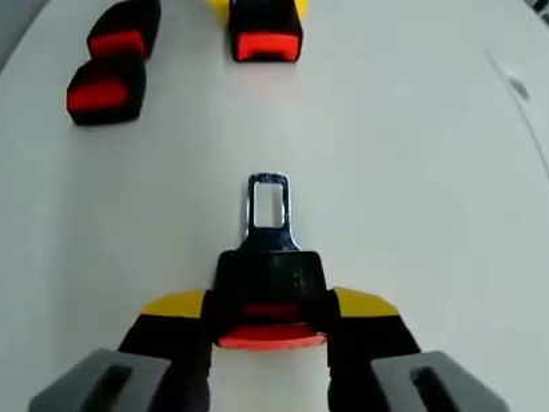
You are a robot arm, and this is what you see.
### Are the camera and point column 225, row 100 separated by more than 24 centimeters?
No.

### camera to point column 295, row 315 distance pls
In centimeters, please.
11.5 centimeters.

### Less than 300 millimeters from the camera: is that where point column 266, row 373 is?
Yes.

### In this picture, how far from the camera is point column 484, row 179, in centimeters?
17.8 centimeters.

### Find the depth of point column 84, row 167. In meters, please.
0.148 meters.

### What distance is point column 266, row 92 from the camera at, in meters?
0.179 meters.

